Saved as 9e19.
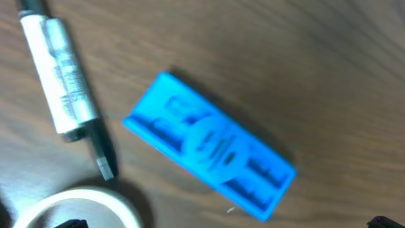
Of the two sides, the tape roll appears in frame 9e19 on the left.
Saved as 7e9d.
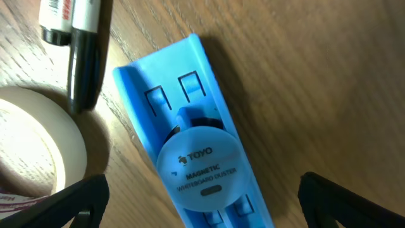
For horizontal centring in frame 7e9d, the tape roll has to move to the right.
